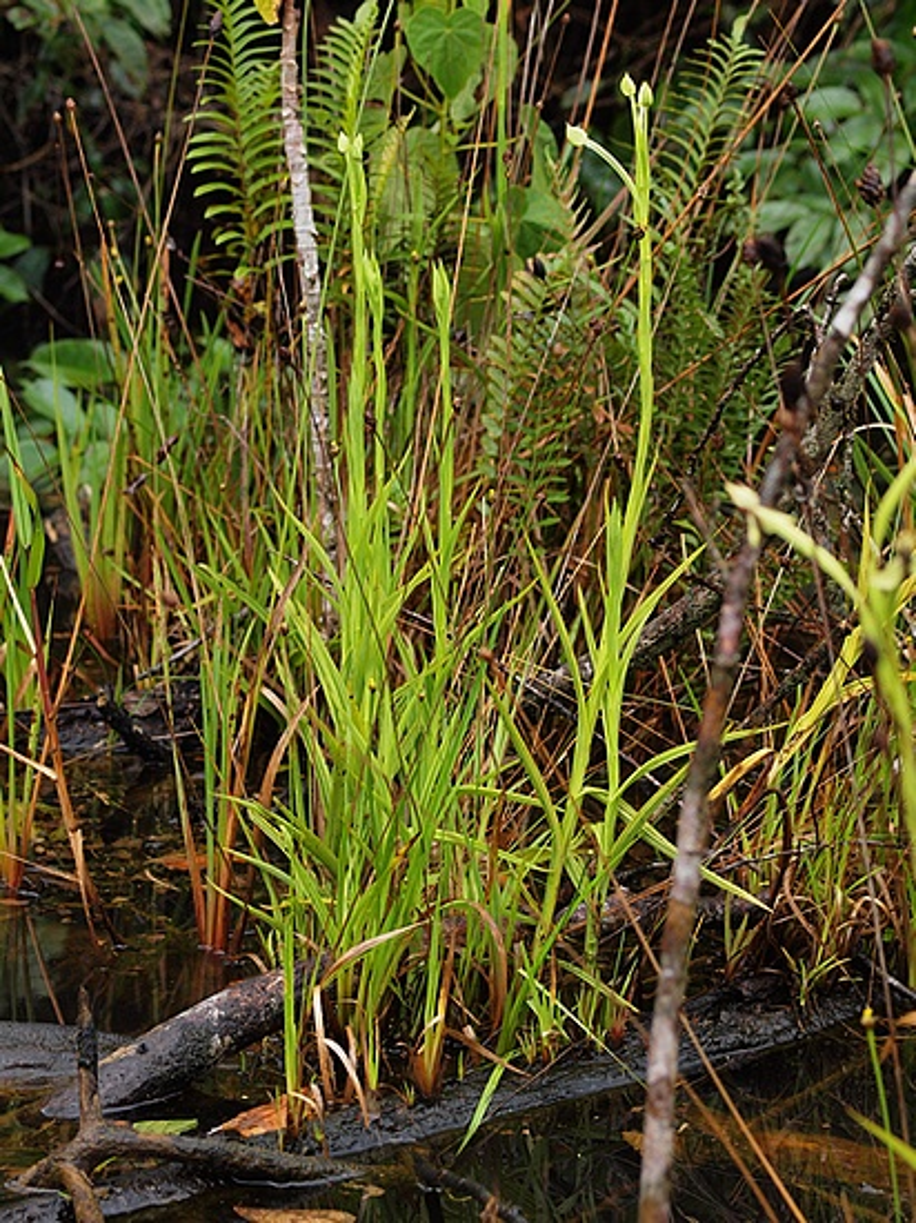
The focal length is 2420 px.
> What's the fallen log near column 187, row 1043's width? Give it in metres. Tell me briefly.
My estimate is 0.05 m.
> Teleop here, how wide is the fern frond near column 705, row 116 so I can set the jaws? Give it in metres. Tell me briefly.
Roughly 0.10 m.
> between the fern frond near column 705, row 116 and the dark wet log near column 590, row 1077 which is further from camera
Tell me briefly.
It would be the fern frond.
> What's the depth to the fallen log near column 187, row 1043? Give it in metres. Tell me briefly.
Roughly 2.04 m from the viewpoint.
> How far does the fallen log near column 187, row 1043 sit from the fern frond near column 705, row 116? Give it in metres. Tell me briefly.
It comes to 1.35 m.
